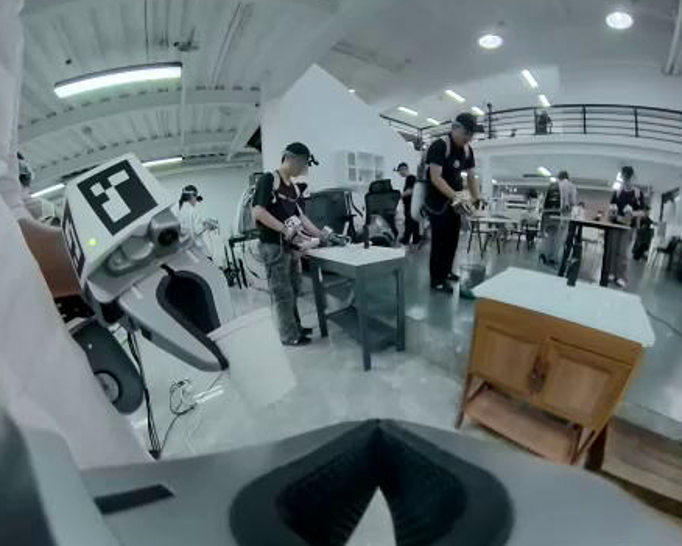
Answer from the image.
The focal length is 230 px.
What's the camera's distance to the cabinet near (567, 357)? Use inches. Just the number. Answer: 19.7
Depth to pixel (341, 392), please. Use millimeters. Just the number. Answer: 1396
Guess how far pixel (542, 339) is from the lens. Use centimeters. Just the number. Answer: 57.5
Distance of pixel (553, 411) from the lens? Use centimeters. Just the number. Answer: 53.3
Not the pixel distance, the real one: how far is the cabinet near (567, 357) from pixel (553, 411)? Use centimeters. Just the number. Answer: 23.3
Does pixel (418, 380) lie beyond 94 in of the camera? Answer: No
